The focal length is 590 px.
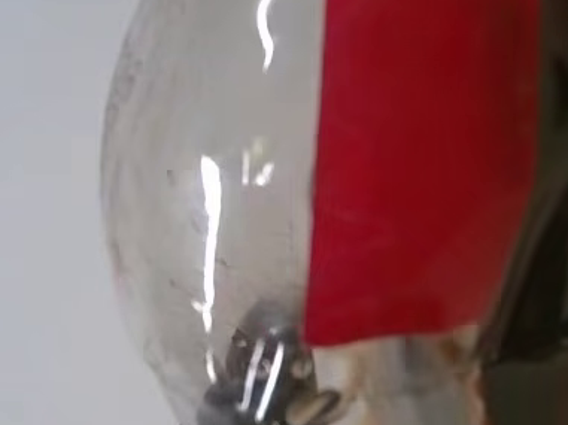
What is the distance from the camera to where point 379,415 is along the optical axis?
85 millimetres

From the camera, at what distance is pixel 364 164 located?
5.90 inches

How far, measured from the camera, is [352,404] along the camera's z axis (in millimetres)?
84

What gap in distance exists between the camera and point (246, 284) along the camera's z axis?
0.163 metres

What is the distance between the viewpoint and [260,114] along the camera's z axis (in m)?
0.182
